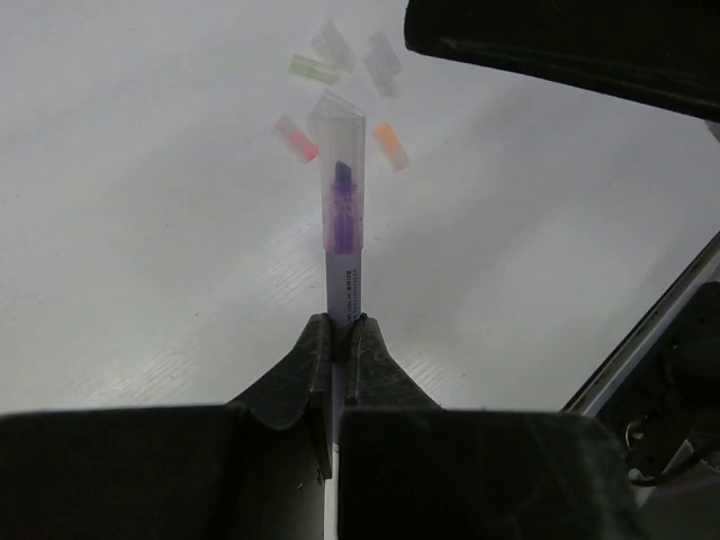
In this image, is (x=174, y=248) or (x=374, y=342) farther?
(x=174, y=248)

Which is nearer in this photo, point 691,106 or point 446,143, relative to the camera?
point 691,106

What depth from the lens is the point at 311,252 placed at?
33.7 cm

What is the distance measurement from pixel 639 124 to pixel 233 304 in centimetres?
44.6

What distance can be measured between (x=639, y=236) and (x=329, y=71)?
1.090 ft

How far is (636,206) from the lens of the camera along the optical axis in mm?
432

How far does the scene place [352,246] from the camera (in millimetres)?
135

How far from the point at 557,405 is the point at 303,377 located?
336mm

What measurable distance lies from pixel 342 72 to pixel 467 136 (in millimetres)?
123

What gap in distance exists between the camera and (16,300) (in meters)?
0.280

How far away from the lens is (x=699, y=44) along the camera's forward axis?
0.299ft

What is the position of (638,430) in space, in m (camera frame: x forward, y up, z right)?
(0.372, -0.132, 0.235)

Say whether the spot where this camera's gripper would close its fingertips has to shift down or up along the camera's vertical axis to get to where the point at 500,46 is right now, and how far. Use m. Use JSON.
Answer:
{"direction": "up", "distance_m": 0.069}

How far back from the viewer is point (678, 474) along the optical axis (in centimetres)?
37.4

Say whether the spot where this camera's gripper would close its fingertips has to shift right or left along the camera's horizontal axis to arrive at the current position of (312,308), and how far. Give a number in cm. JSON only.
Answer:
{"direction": "left", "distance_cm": 3.2}

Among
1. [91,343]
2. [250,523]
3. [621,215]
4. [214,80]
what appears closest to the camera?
[250,523]

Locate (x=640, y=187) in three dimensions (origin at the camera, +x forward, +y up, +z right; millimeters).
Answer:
(439, 90, 279)

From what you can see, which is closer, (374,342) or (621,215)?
(374,342)

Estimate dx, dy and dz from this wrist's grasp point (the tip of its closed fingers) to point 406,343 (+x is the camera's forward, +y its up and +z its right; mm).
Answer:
(193, -36, 40)

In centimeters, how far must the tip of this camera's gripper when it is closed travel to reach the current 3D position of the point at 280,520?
8.9

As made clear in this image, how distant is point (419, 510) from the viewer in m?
0.030

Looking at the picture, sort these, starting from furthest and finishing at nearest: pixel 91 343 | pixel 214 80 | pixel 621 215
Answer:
pixel 621 215 > pixel 214 80 > pixel 91 343

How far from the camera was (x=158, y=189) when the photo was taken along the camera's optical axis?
31.6 cm

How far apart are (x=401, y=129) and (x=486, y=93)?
100 mm

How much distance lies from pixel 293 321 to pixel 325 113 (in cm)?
17.3

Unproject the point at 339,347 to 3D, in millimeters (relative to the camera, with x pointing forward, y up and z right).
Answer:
(138, -22, -8)

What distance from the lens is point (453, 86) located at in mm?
402
